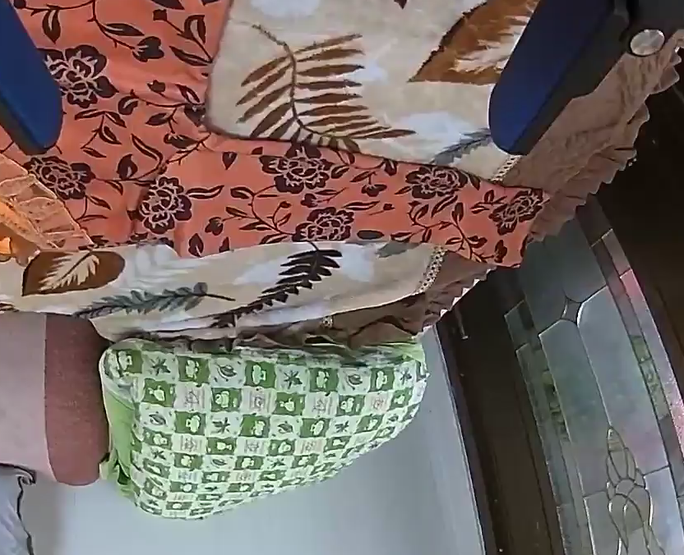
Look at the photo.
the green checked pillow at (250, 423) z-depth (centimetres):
70.6
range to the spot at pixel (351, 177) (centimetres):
51.9
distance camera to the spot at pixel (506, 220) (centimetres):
61.8
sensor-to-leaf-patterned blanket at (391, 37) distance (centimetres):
38.3
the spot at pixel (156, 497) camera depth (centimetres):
75.4
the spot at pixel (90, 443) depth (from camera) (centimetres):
72.5
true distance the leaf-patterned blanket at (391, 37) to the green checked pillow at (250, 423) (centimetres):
55.0
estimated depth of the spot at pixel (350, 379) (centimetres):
75.7
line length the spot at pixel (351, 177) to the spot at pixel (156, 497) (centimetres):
61.9
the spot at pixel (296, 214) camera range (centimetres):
55.2
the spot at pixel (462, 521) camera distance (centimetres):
113.7
